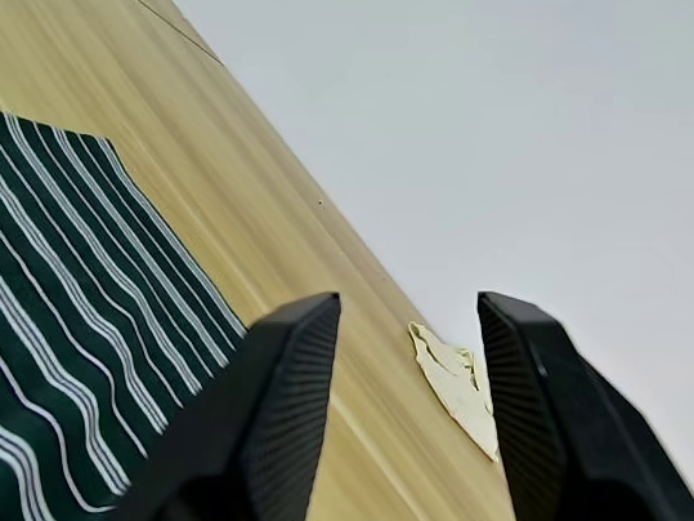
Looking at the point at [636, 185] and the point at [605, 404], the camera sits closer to the point at [605, 404].
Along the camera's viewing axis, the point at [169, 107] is 45.5 cm out.
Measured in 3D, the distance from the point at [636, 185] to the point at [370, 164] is 39.0 cm.
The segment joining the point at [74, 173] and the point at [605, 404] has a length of 32.3 cm.
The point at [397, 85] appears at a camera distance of 62.3 cm.
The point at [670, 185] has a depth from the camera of 51.9 cm.
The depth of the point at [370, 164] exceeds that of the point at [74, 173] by 37.0 cm.
